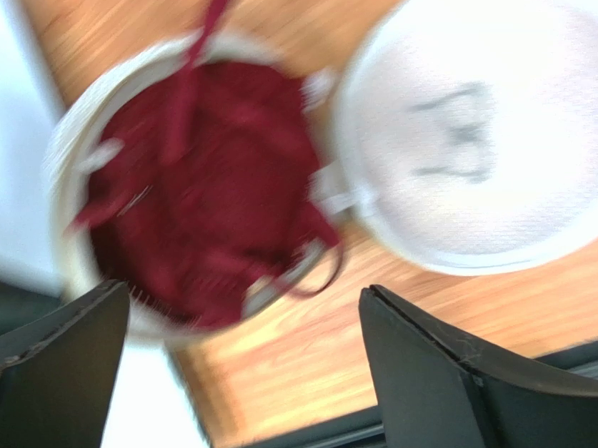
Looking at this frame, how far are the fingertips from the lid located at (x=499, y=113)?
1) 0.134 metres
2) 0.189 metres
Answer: 2) 0.189 metres
